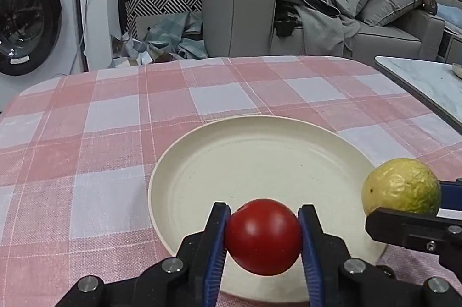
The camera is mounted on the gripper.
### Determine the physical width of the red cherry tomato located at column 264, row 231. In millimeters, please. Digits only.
30

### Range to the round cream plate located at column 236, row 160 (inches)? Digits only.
10.6

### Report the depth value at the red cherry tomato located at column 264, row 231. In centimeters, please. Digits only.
10.1

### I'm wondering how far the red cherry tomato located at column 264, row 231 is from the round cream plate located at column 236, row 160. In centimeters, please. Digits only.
17.0

